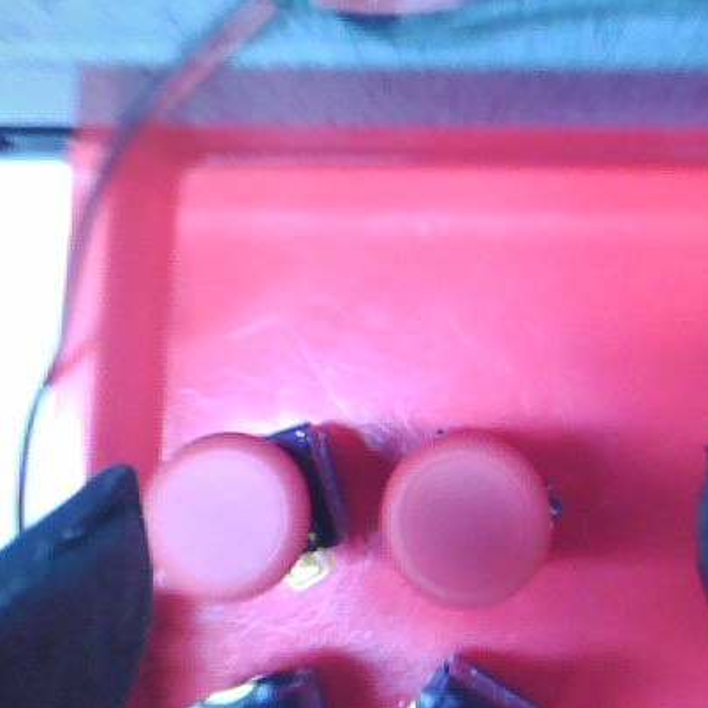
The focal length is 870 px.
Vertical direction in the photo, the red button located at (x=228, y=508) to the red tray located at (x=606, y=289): up.
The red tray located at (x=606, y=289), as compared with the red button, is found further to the right in the image.
